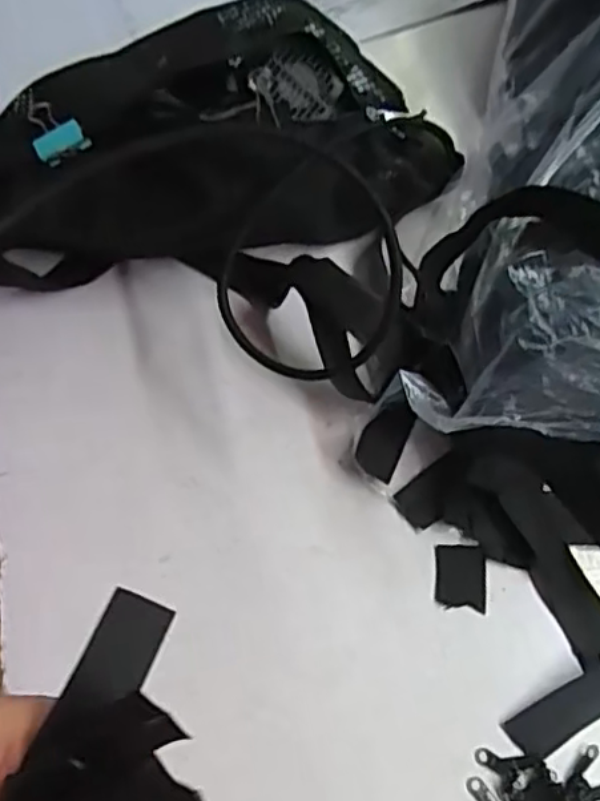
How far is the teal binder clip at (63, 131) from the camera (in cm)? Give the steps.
Edges: (48, 100), (48, 166)
Physical size ~ 3.3 cm
Size in the image = 166 - 100 = 66 px
Focal length ~ 760 px
Distance = focal length * physical size / size in the image = 760 * 3.3 / 66 = 38.0 cm
